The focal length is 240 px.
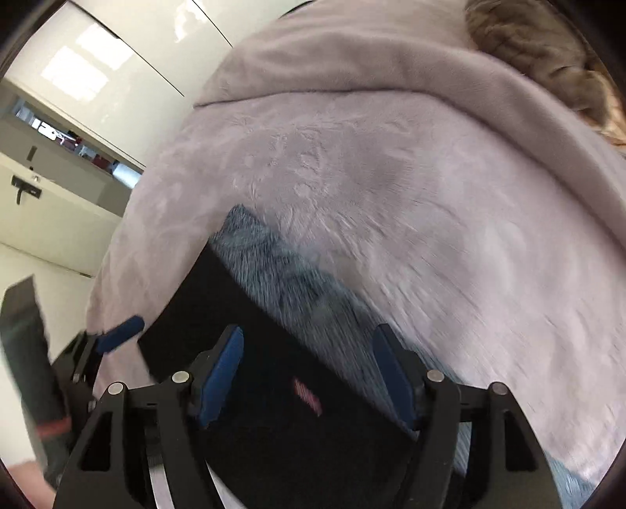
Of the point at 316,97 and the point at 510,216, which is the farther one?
the point at 316,97

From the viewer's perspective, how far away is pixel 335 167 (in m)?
0.221

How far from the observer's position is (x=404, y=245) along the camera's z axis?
0.181 meters

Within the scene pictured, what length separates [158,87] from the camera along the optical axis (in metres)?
0.662

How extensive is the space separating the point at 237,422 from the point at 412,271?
204 mm

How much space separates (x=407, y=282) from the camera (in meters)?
0.174

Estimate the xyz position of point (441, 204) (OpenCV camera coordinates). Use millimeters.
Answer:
(115, -52, 178)

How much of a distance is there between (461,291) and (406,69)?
0.232 meters

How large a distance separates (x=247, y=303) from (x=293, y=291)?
0.045m

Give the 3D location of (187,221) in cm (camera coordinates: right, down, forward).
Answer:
(-15.3, -5.5, 27.6)

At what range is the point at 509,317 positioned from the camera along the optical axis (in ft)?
0.458

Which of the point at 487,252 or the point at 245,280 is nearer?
the point at 487,252

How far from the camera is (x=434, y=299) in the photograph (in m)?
0.164

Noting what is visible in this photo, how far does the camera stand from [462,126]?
0.164m

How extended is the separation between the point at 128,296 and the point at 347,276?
327 mm

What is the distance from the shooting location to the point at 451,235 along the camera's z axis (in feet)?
0.560

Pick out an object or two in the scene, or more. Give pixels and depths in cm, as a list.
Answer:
- bedspread (430,195): 18.3 cm
- red label (307,396): 16.8 cm
- pants (273,392): 17.8 cm
